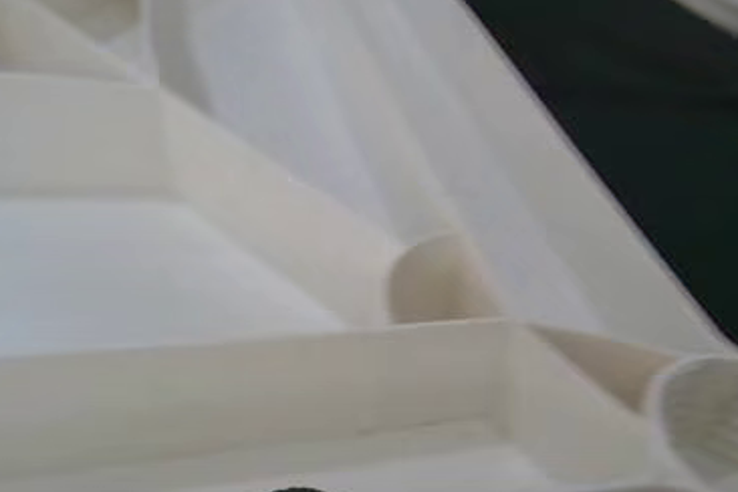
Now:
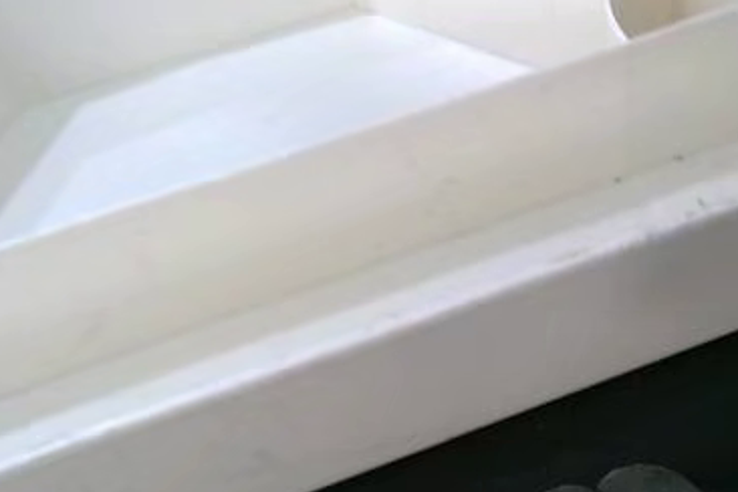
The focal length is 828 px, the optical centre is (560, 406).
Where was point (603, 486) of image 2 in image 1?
on the gripper
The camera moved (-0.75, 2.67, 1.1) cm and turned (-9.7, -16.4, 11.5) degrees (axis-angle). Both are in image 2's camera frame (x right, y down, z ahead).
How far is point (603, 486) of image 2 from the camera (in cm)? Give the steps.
Same point in image 1: it moves with the camera, so can't triangulate
Depth by eye ≈ 9.5 cm
